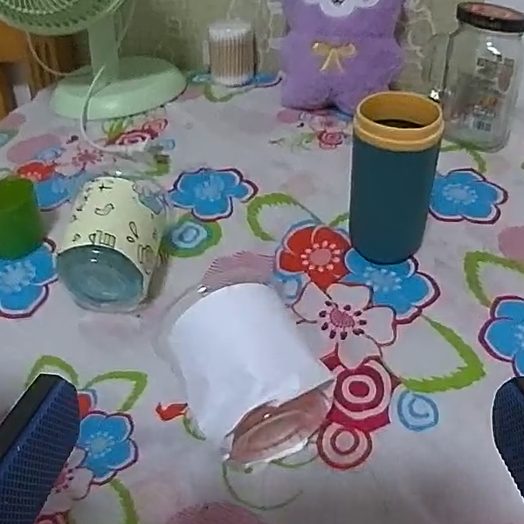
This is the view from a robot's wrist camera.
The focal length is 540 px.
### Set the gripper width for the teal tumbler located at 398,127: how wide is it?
Something like 2.1 inches.

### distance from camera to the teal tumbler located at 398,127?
Its depth is about 14.0 inches.

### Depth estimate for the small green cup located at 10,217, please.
I'd say 14.4 inches.

